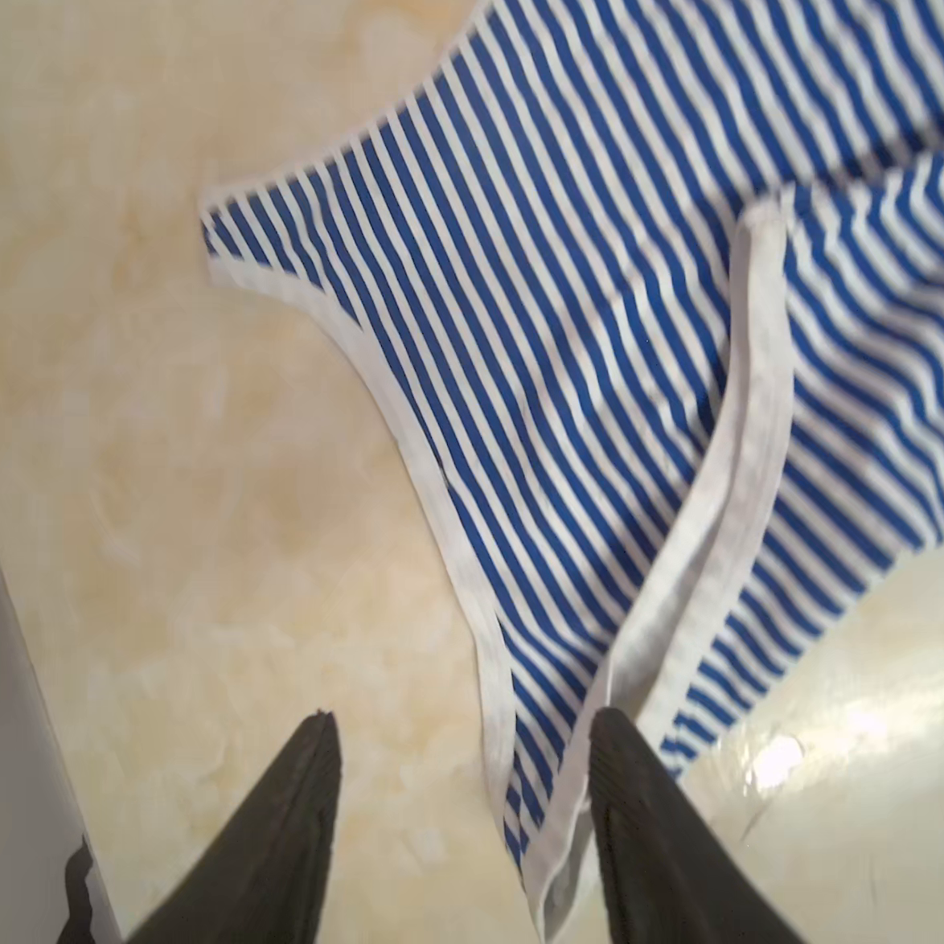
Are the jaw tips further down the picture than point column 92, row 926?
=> no
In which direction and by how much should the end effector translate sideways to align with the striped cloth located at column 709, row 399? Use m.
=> right 0.092 m
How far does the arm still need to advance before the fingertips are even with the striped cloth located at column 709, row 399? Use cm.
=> about 11.8 cm
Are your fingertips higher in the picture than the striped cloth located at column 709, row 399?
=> no
